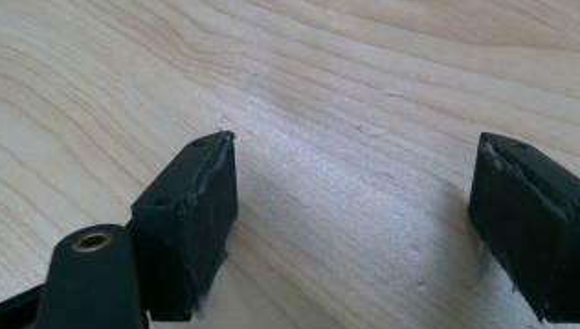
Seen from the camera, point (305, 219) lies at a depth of 10.6 centimetres.
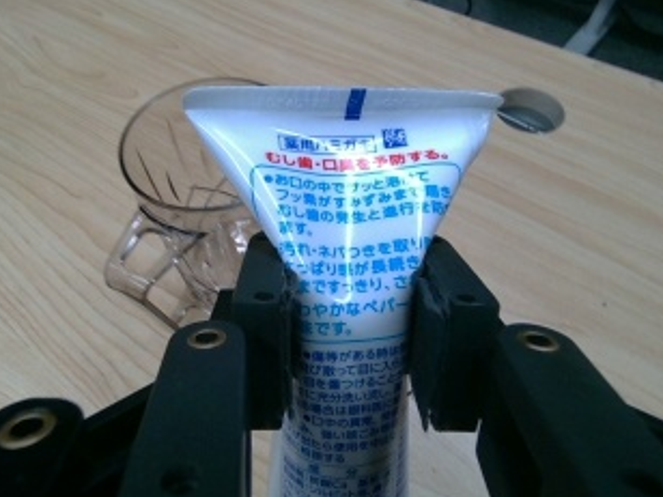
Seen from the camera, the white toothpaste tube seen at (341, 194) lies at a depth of 8.9 centimetres.
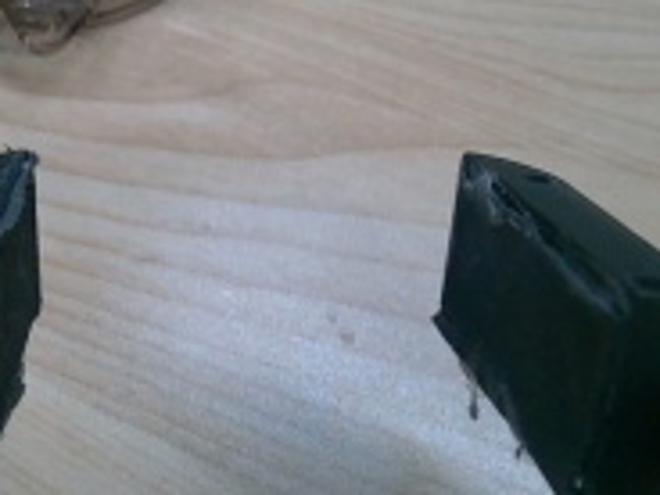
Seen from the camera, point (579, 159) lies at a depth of 16.5 centimetres.
